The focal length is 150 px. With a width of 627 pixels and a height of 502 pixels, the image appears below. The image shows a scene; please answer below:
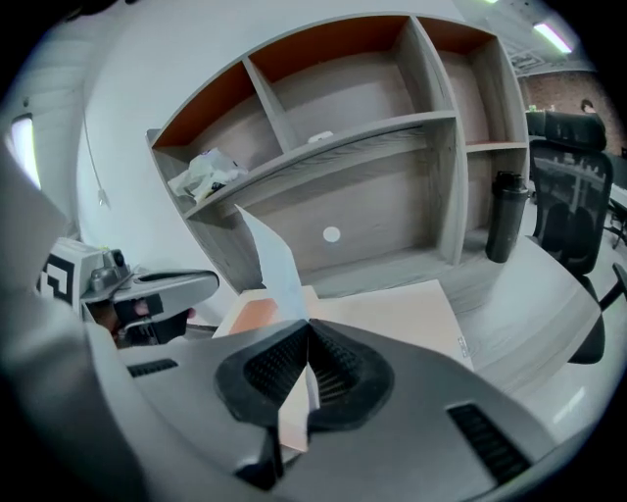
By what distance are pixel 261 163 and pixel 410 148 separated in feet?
1.22

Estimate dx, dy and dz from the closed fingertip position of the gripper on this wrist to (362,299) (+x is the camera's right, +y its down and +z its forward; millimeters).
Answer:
(126, 69, 224)

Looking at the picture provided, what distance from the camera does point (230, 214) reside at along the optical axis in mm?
422

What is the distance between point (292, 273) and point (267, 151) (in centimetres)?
34.4

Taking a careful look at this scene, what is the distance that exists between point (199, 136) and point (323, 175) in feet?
1.27

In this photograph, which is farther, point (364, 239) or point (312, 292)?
point (364, 239)

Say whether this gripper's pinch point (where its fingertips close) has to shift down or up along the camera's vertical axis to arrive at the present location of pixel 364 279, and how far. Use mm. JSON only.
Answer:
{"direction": "down", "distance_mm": 34}

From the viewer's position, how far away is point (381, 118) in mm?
257

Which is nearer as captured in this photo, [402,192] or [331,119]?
[331,119]

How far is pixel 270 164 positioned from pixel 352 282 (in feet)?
1.12

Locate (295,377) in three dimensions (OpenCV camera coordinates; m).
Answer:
(-0.013, 0.093, 0.086)

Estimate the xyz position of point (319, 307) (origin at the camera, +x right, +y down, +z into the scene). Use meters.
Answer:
(0.018, 0.151, 0.360)

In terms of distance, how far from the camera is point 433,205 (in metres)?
0.33

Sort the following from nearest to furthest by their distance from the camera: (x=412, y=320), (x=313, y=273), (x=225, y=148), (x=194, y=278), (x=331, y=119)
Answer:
(x=194, y=278), (x=412, y=320), (x=331, y=119), (x=225, y=148), (x=313, y=273)

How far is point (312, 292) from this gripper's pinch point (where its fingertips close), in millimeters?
262

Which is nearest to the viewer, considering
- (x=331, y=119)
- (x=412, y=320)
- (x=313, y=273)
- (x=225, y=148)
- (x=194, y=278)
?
(x=194, y=278)

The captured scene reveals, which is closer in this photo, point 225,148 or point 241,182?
point 241,182

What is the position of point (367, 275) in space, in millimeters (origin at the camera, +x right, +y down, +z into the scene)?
(154, 76, 396)

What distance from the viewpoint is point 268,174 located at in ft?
1.07

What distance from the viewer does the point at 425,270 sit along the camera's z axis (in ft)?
1.06

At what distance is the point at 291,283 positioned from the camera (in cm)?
12.8

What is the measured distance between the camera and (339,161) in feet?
1.02

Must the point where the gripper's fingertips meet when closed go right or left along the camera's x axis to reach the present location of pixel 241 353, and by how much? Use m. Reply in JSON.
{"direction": "left", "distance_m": 0.024}

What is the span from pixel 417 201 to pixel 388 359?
1.383ft

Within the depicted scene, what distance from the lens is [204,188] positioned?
26.7cm

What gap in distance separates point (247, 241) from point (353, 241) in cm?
34.4

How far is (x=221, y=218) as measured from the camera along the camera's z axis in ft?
1.39
